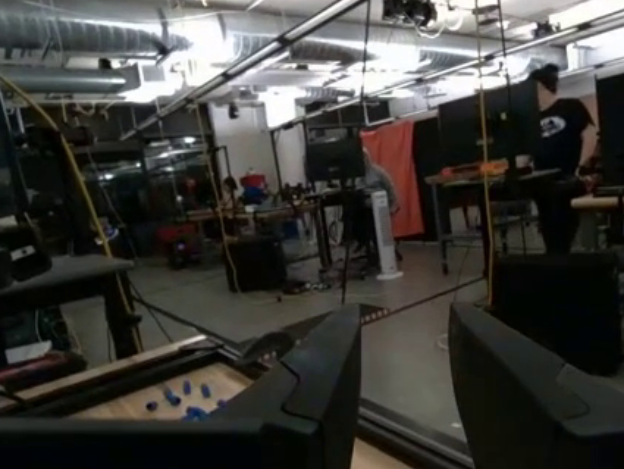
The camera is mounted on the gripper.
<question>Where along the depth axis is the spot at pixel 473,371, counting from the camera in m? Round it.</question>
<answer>Around 0.1 metres</answer>
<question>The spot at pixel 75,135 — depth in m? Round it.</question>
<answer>Around 1.4 metres</answer>
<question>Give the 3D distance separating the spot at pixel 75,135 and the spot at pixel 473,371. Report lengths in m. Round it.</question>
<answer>Around 1.5 metres</answer>
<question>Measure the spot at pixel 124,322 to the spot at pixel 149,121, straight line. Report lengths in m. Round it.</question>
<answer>Around 4.0 metres</answer>
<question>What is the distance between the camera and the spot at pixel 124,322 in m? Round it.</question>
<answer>Around 1.6 metres</answer>
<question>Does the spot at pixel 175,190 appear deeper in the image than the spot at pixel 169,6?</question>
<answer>Yes</answer>
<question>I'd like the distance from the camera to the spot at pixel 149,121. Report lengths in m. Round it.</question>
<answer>Around 5.2 metres</answer>
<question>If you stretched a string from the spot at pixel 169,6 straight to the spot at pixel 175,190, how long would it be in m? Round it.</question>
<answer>Around 1.9 metres</answer>
